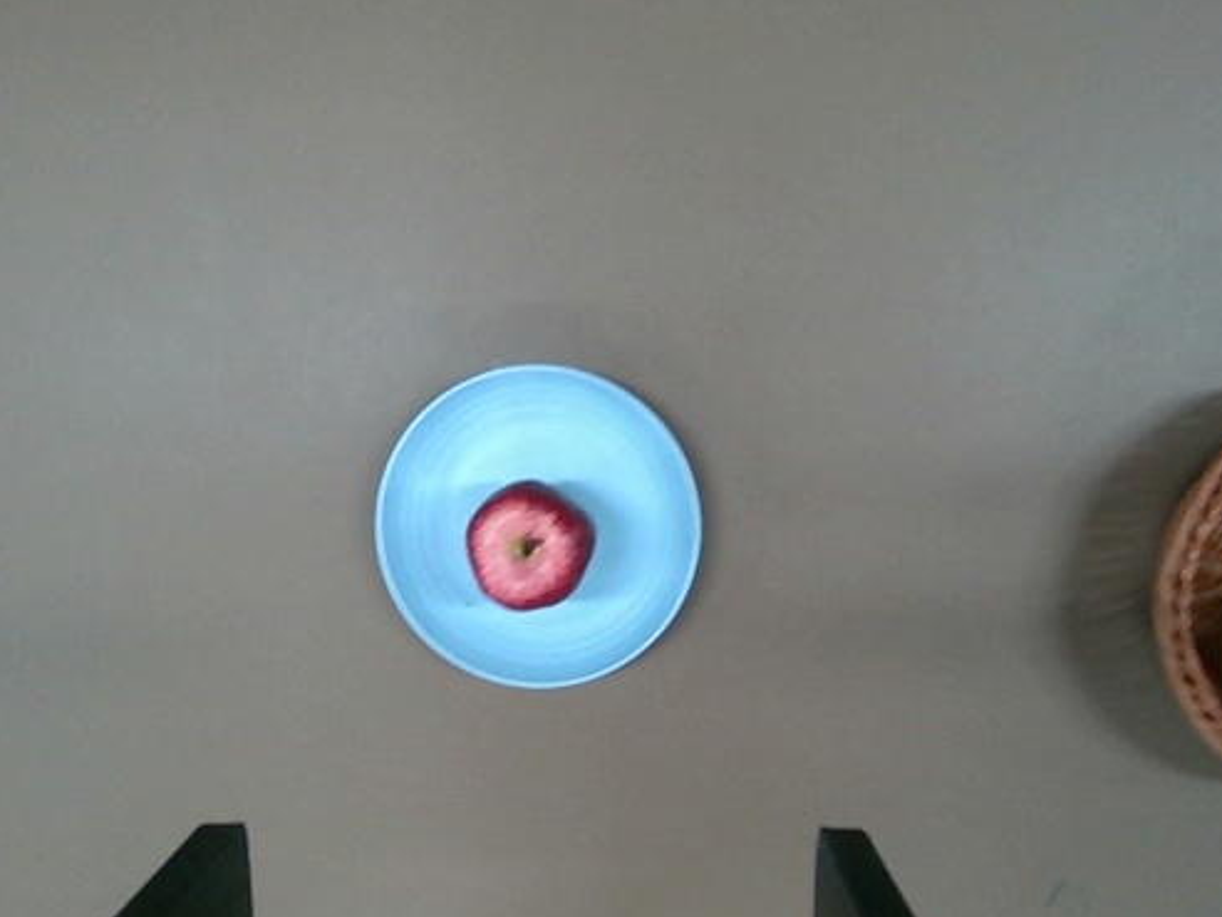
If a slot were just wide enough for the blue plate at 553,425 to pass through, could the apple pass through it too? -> Yes
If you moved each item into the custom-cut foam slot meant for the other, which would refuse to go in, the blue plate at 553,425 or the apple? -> The blue plate
